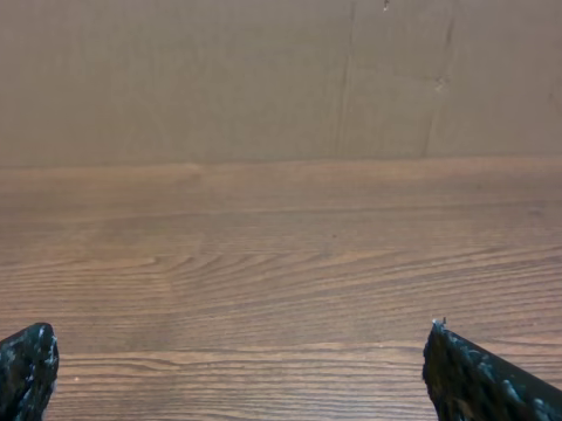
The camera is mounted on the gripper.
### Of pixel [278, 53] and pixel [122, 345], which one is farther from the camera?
pixel [278, 53]

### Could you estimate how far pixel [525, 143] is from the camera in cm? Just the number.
66.2

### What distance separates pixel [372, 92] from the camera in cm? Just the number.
59.4

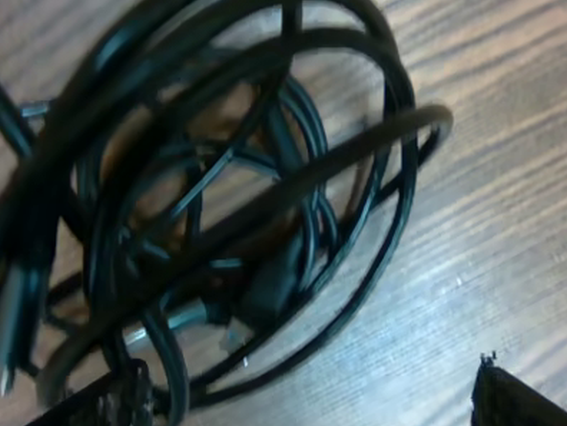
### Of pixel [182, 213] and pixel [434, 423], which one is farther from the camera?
pixel [434, 423]

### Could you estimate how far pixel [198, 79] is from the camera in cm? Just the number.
14.9

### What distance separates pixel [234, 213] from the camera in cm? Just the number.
16.3

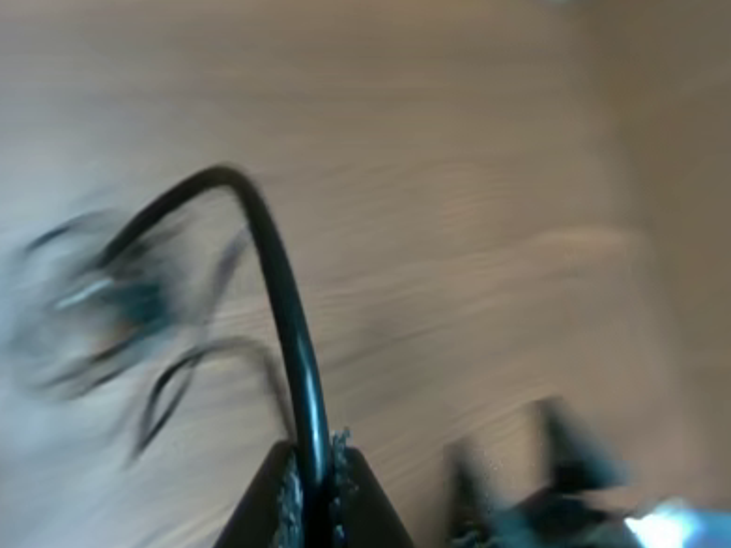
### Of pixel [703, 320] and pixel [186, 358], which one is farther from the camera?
pixel [703, 320]

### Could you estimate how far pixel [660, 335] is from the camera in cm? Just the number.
91.6

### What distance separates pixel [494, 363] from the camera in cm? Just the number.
71.9

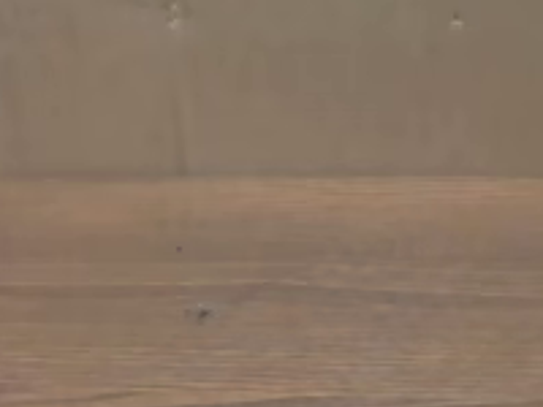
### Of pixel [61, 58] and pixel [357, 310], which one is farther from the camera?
pixel [61, 58]

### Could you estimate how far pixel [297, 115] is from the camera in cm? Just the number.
62.7

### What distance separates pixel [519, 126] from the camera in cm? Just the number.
60.0

